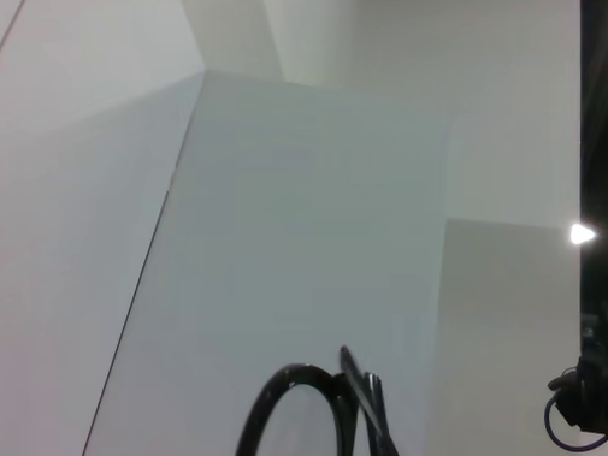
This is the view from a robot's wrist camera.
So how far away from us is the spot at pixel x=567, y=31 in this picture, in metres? 2.350 metres
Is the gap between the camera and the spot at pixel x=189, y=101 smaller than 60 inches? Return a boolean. True
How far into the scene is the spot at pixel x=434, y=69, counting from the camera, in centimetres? 236.6 centimetres
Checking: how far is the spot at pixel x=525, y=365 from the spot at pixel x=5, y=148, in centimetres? 151.1 centimetres
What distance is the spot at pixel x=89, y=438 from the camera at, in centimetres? 87.7 centimetres
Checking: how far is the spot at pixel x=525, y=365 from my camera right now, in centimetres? 185.4 centimetres
